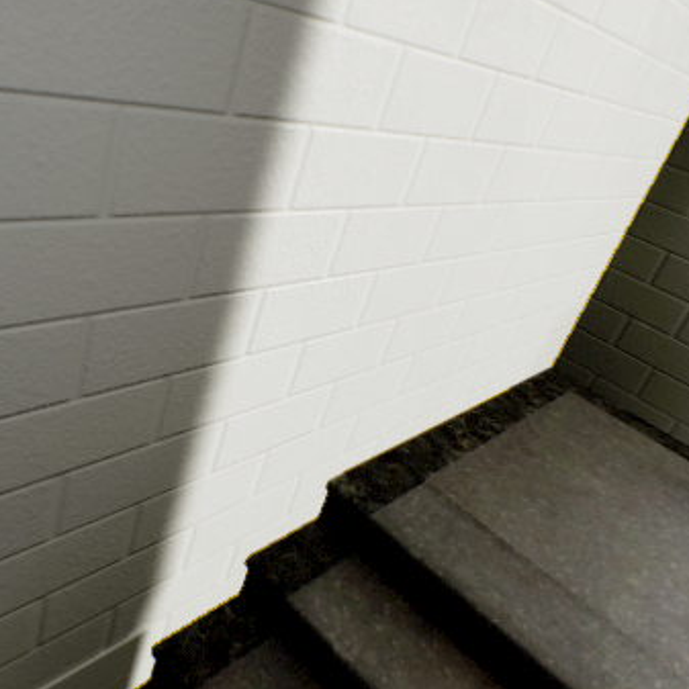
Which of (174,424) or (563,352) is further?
(563,352)

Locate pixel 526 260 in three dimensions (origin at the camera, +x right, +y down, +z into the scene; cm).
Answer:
(63, -30, 240)

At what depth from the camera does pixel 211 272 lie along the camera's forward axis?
118 cm

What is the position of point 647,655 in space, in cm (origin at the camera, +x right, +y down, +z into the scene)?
(81, 85, 190)

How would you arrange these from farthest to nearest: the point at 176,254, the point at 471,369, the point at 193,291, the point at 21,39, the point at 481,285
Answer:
the point at 471,369 → the point at 481,285 → the point at 193,291 → the point at 176,254 → the point at 21,39

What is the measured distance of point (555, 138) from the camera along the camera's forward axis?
79.6 inches

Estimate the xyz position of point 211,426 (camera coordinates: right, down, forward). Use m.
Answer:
(-0.30, 0.18, 1.44)

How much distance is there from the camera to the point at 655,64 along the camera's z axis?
233cm

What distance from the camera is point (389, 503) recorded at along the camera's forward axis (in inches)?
82.1

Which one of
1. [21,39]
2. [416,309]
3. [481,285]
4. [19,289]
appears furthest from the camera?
[481,285]

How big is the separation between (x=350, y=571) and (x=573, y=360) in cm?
190

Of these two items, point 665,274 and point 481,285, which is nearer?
point 481,285

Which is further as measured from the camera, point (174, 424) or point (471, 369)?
point (471, 369)

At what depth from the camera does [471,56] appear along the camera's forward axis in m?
1.45

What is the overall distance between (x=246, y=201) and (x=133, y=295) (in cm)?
26

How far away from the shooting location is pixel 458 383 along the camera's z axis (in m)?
2.55

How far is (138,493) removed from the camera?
136 centimetres

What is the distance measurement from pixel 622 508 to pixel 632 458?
0.43 metres

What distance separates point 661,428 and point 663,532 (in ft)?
2.93

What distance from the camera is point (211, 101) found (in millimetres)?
976

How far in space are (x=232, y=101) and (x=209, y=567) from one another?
4.21 ft

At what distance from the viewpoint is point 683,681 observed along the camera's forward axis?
1.86 meters

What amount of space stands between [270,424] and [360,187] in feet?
2.05
